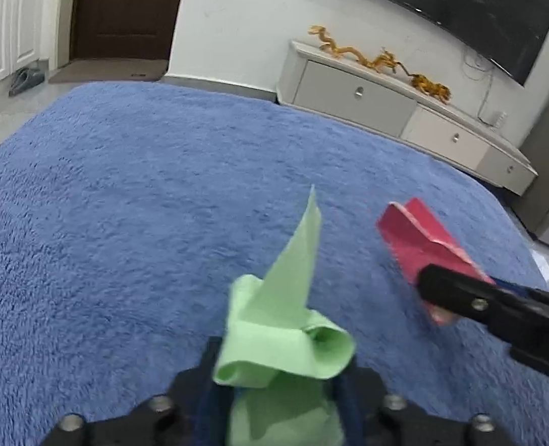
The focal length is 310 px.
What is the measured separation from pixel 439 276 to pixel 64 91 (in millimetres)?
1964

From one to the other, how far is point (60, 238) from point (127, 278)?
0.05m

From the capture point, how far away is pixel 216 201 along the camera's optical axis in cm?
19.9

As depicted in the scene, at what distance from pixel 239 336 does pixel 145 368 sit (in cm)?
5.7

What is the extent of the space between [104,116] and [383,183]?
0.27 meters

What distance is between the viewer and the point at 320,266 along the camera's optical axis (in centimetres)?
18.0

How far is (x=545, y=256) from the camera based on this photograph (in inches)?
59.96

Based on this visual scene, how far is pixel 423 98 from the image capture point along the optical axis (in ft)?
4.41

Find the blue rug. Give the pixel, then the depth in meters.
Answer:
(81,226), 0.157 meters

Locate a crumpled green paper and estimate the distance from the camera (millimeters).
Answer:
(283, 352), 85 millimeters

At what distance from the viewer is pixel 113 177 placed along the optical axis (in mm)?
194

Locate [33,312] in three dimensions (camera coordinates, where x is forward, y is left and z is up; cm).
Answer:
(11.1, 11.7, -3.8)

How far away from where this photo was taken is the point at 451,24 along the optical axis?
1.23 m

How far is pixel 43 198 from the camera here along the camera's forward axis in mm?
164

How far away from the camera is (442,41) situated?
1348 mm

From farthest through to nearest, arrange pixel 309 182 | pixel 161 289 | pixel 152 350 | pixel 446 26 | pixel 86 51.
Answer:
pixel 86 51 > pixel 446 26 > pixel 309 182 > pixel 161 289 > pixel 152 350

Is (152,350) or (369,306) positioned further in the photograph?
(369,306)

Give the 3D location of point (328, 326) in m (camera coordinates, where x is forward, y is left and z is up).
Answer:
(0.095, -0.017, -0.033)

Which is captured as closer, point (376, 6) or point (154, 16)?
point (376, 6)
